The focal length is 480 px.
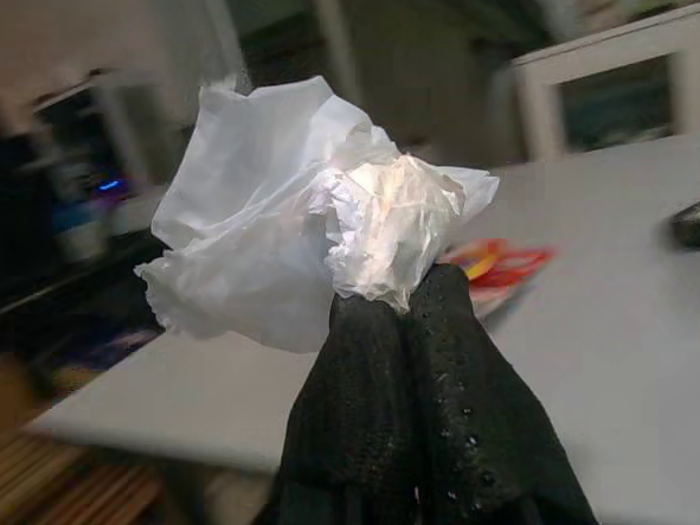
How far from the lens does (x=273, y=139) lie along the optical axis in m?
0.115

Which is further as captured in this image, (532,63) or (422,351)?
(532,63)

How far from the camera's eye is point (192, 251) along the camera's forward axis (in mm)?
119

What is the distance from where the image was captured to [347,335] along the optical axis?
0.074 metres

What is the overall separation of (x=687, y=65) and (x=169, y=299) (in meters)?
1.137

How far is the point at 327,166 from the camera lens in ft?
0.355

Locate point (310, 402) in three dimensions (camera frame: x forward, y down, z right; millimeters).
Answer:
(64, 18, -5)

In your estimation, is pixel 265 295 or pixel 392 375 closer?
pixel 392 375

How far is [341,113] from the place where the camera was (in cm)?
11.3

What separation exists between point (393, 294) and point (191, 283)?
0.057 m

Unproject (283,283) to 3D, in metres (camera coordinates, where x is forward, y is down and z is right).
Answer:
(0.113, 0.005, -0.016)

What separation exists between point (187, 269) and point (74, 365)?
42.71 inches

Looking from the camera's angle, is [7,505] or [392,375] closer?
[392,375]

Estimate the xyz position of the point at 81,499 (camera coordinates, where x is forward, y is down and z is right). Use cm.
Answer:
(91.9, 44.8, -50.9)

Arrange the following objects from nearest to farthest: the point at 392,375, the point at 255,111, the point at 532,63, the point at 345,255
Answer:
the point at 392,375, the point at 345,255, the point at 255,111, the point at 532,63

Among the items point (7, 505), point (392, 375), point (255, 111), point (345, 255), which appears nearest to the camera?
point (392, 375)

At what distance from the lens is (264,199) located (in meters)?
0.116

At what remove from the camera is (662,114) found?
972 mm

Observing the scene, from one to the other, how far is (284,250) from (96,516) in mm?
1000

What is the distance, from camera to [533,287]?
36.0 cm

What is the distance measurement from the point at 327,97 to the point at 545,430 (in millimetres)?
87

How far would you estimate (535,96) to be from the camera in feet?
3.407

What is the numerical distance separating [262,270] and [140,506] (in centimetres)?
94.3
